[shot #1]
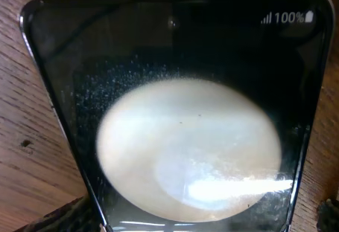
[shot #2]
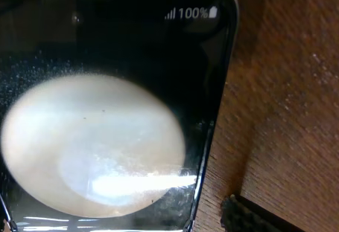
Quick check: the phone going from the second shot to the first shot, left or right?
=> right
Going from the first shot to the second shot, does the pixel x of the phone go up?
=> no
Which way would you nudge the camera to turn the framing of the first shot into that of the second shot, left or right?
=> right
